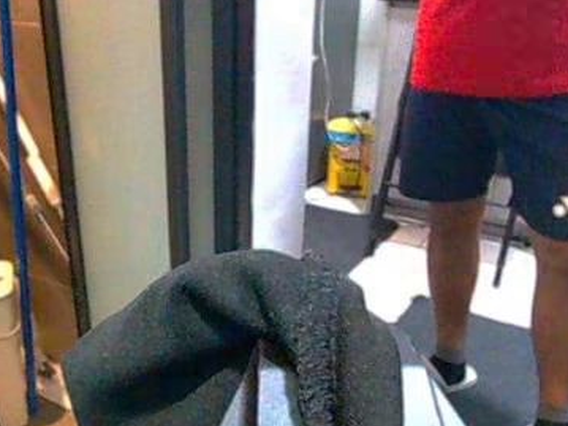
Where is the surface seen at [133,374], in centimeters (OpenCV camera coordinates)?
(-2.7, 2.9, 11.1)

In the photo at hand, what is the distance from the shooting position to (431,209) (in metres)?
1.218

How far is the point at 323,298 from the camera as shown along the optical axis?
9.8 centimetres

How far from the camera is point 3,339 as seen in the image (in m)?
1.170

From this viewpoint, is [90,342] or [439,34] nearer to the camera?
[90,342]

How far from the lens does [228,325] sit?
103 mm

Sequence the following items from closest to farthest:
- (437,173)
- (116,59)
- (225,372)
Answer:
(225,372) < (116,59) < (437,173)

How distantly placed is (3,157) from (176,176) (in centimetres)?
55.3

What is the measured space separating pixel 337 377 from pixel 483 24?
3.377 ft

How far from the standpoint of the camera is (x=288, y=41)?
1.032 m

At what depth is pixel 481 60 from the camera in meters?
1.036

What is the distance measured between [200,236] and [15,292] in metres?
0.433

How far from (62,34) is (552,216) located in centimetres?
81.5

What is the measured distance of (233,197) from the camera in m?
1.003

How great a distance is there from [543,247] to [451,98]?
0.955ft

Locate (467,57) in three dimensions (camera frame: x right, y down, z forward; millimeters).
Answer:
(292, -247, 1048)

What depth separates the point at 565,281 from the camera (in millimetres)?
1071

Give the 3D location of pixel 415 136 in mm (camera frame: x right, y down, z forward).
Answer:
(234, -135, 1165)

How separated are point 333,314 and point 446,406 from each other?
0.067ft

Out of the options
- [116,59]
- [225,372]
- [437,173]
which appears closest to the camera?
[225,372]

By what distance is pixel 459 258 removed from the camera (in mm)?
1241

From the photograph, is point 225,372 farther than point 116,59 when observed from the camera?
No

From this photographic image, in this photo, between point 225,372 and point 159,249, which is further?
point 159,249
